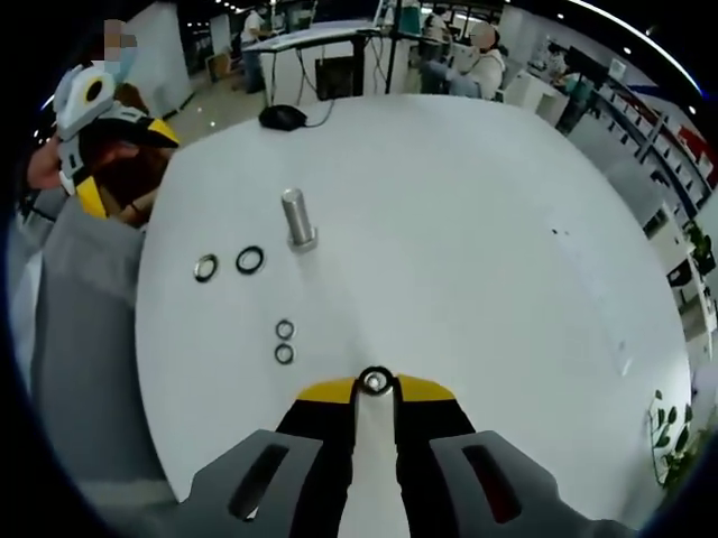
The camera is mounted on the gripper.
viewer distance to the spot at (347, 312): 8.3 inches
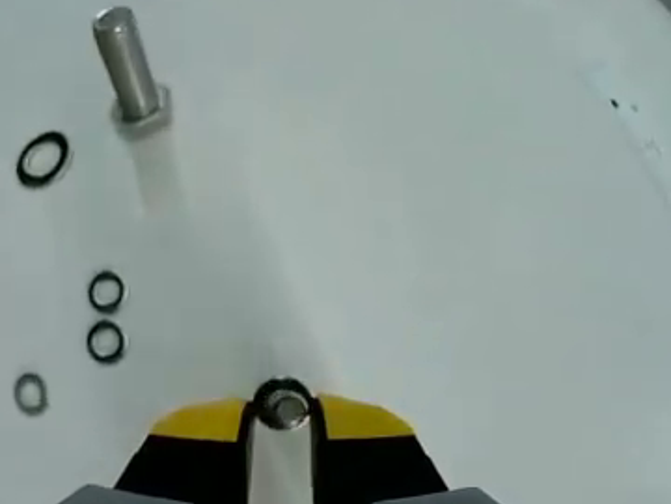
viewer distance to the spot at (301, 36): 8.6 inches
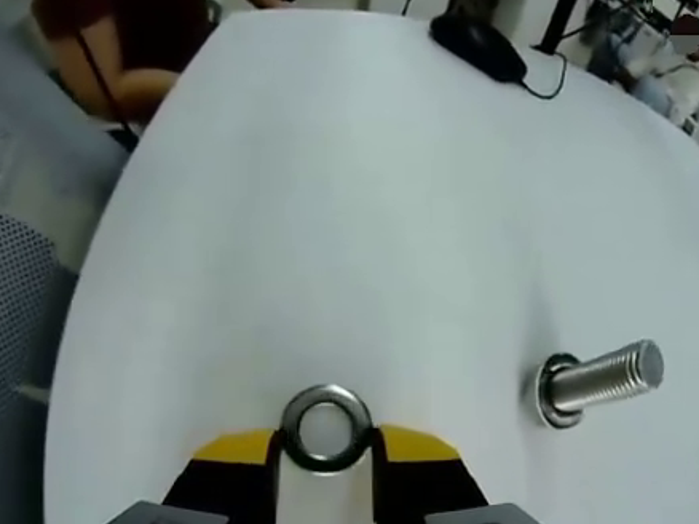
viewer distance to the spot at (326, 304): 5.9 inches
